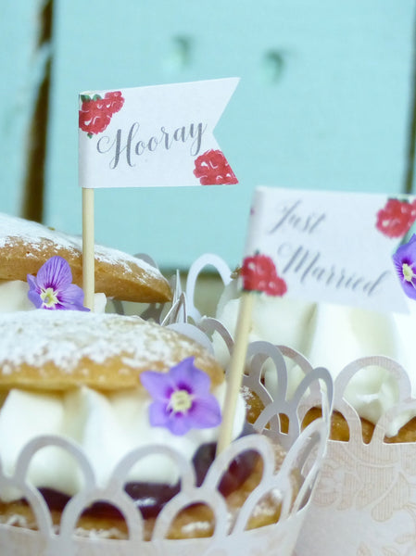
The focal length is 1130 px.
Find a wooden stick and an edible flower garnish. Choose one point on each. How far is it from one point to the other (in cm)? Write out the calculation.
Wooden stick: pixel (235, 370), depth ≈ 25.1 cm
Edible flower garnish: pixel (182, 398), depth ≈ 24.3 cm
Difference across the image ≈ 1.3 cm
Depth difference = 25.1 − 24.3 = 0.8 cm
Straight-line distance = √(difference across the image² + depth difference²) = √(1.3² + 0.8²) = 1.5 cm
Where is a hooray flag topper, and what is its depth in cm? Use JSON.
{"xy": [147, 145], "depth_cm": 30.5}
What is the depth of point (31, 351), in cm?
24.6
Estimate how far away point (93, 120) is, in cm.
30.9
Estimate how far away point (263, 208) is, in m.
0.245
